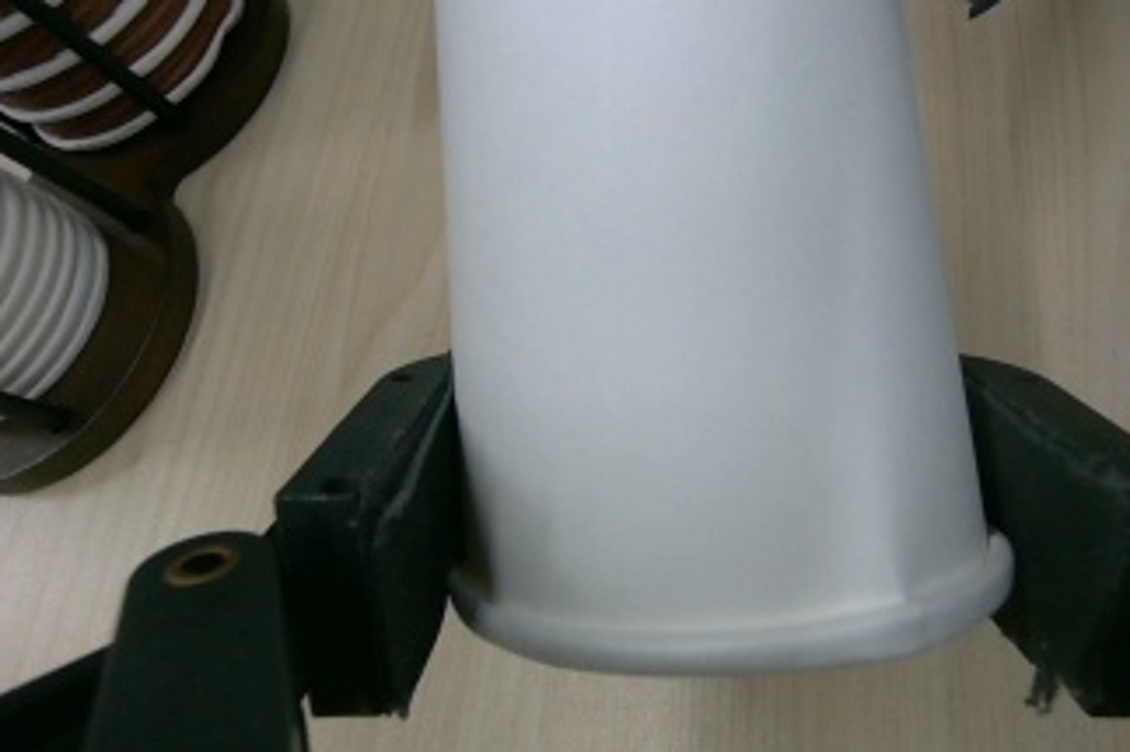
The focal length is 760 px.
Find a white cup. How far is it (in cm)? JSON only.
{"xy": [729, 526], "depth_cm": 6.8}
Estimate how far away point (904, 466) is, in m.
0.07
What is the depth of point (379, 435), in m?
0.07
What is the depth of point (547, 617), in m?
0.07
